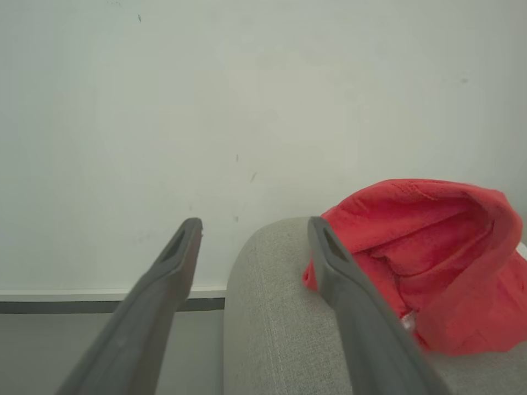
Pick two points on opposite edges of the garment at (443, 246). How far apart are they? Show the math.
Physical size ≈ 13.5 cm
Edge pixels: (394, 179), (515, 344)
Size in pixels = √((515 − 394)² + (344 − 179)²) = 205 px
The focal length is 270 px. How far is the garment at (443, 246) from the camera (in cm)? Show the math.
Distance from the camera = focal length × physical size / size in pixels = 270 × 13.5 / 205 = 17.8 cm
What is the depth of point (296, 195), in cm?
52.8
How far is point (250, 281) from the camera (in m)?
0.314
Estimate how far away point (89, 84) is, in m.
0.406
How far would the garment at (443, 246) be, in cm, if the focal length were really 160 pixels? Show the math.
Distance from the camera = focal length × physical size / size in pixels = 160 × 13.5 / 205 = 10.5 cm
